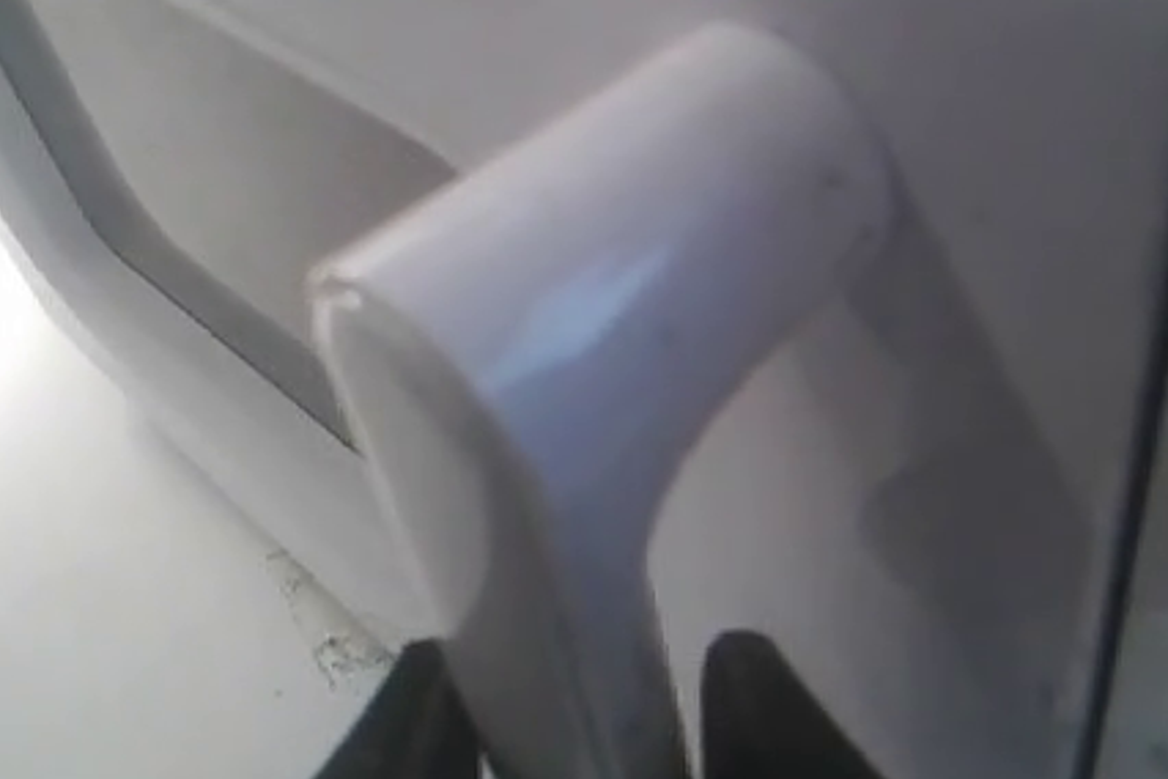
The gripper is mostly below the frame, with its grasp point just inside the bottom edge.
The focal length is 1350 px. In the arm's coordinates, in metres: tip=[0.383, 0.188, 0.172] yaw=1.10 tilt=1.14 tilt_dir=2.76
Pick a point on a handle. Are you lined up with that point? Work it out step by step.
Handle: at (588, 338)
Where the gripper would land if lowered straight down: (573, 776)
Error right in the image ≈ 0.009 m
Error up in the image ≈ 0.000 m
Image right, in the arm's axes = (cos(yaw), sin(yaw)) = (cos(1.10), sin(1.10)) = (0.454, 0.891)
Image up, in the arm's axes = (-sin(yaw), cos(yaw)) = (-0.891, 0.454)
Move = error right · image right + error up · image up = 0.009 · (0.454, 0.891) + 0.000 · (-0.891, 0.454) = (0.004, 0.008) m
Target = tip + move = (0.383, 0.188) + (0.004, 0.008) = (0.387, 0.196) m
Distance to move = √(0.004² + 0.008²) = 0.009 m
Lined up (within 0.02 m)? 0.009 < 0.02, so yes
